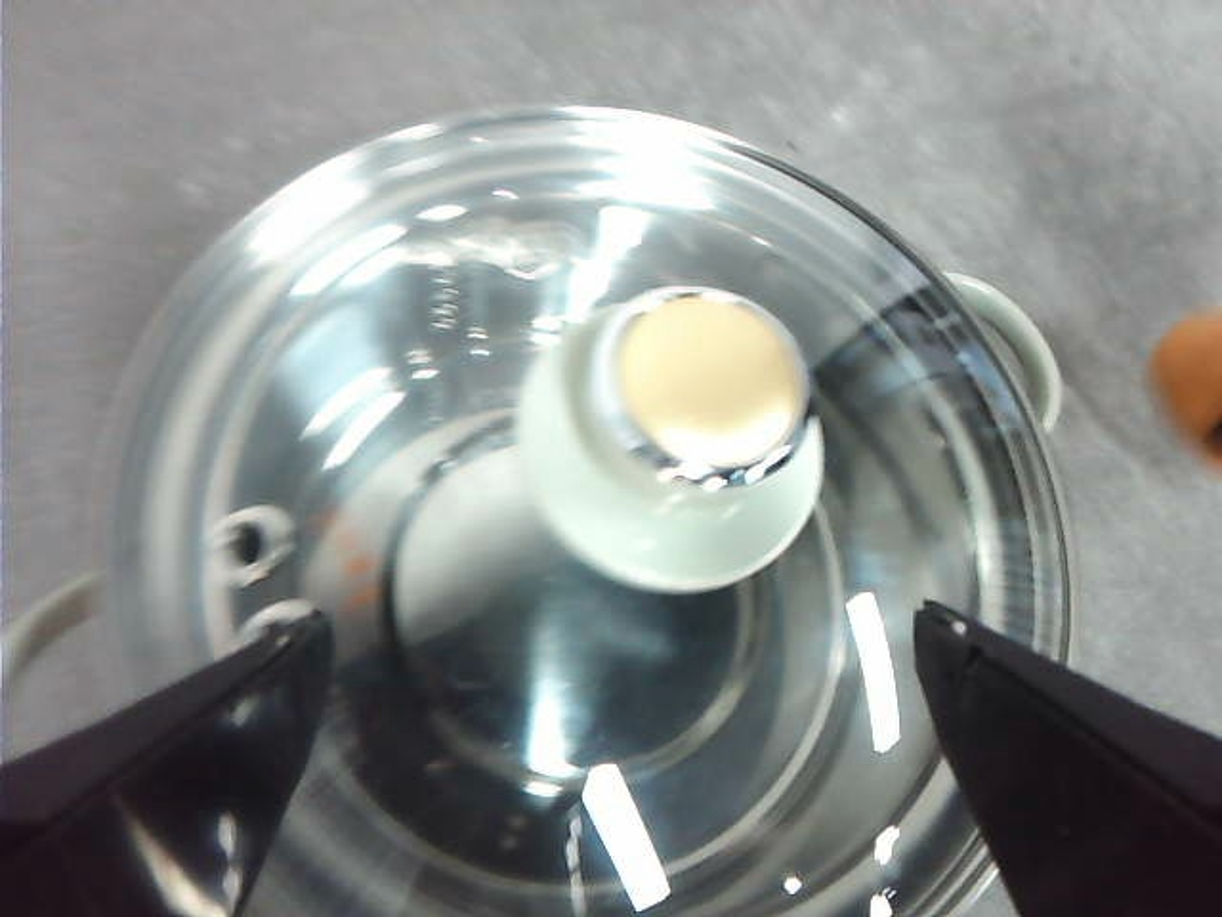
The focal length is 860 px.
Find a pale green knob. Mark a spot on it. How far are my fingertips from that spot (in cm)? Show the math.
Where the fingertips would meet: pixel (624, 634), depth ≈ 13.3 cm
Pale green knob: pixel (711, 392), depth ≈ 17.1 cm
Ahead = object depth − fingertip depth = 17.1 − 13.3 = 3.8 cm
Right of the fingertips ≈ 1.7 cm
Down from the fingertips ≈ -4.0 cm
Distance = √(ahead² + right² + down²) = √(3.8² + 1.7² + (-4.0)²) = 5.8 cm
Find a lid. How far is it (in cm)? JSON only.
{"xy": [575, 518], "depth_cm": 18.0}
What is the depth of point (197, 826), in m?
0.10
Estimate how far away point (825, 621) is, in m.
0.31
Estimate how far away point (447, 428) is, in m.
0.29
